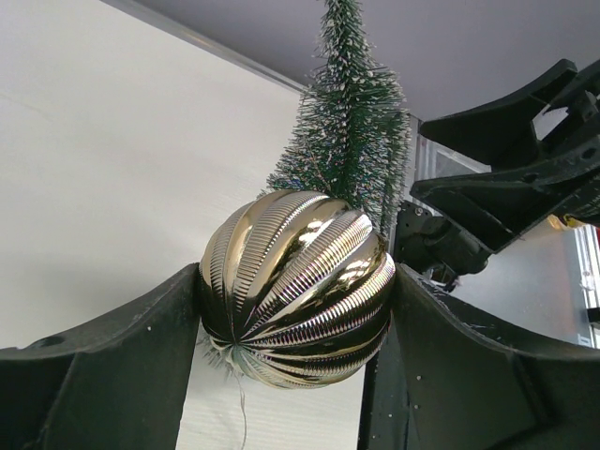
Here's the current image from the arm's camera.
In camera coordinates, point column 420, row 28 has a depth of 60.5 cm.
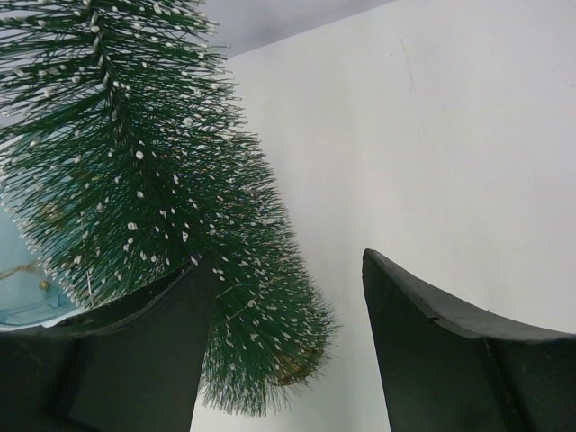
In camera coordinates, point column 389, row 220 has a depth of 39.3 cm.
